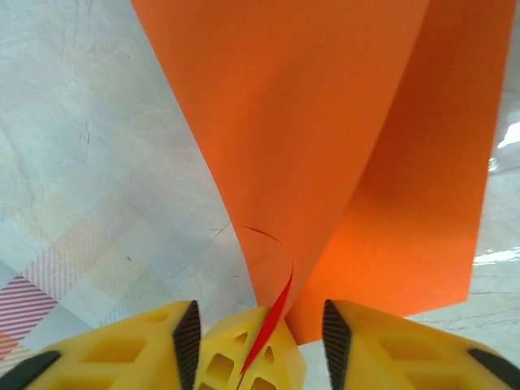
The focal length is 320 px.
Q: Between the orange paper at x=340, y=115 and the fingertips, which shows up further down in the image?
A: The fingertips
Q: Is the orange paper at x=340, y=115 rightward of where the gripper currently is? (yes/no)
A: Yes
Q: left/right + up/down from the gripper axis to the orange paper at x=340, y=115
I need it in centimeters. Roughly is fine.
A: 2 right / 5 up
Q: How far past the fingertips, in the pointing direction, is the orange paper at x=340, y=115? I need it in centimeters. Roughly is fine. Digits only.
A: 2
